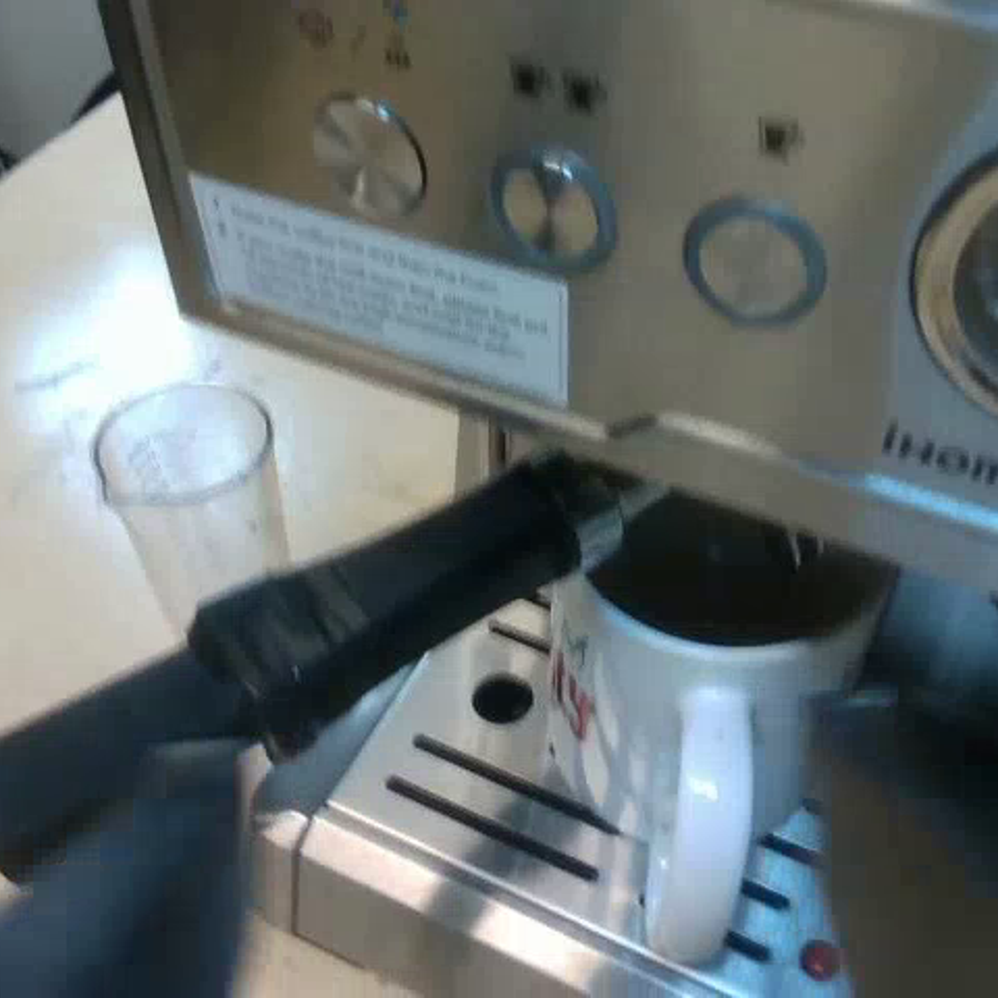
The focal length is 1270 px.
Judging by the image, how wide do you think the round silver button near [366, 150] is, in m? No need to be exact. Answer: 0.02 meters
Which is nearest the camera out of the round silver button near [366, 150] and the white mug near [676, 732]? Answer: the round silver button
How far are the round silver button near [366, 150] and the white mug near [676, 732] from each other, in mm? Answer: 164 millimeters
